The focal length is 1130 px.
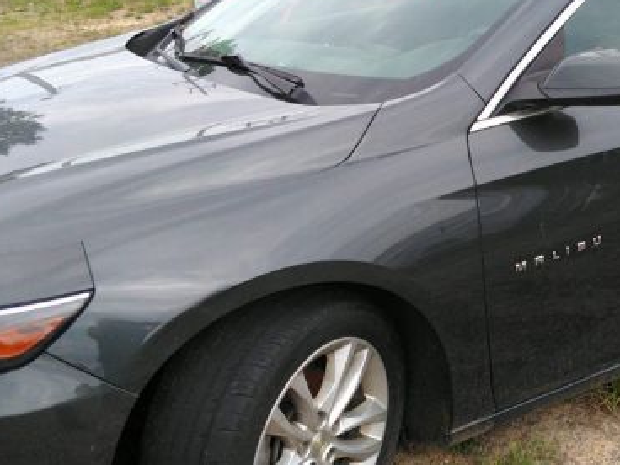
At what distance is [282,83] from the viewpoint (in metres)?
3.14

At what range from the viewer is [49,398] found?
231 centimetres

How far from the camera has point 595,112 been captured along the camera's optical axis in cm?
296

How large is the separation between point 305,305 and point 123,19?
31.1 ft

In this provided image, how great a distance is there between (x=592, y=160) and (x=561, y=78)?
0.26 meters

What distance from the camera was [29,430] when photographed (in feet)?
7.60

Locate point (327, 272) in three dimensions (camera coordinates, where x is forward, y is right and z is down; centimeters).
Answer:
(254, 4, 9)

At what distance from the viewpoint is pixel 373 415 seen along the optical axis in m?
2.80

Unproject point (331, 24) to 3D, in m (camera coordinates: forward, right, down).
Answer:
(3.40, 0.07, -0.62)

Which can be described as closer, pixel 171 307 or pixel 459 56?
pixel 171 307

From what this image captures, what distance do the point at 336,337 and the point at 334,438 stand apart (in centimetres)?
28

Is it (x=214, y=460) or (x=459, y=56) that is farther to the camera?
(x=459, y=56)

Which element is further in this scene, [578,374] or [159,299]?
[578,374]

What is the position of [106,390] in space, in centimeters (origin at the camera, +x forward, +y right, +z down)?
(234, -40, 32)

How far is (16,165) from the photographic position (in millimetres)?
2755

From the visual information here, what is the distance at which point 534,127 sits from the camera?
287cm

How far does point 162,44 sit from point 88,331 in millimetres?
1684

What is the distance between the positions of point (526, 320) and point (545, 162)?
1.35ft

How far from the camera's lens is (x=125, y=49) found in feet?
12.5

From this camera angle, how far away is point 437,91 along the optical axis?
2865 millimetres

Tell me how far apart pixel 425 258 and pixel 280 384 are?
18.1 inches
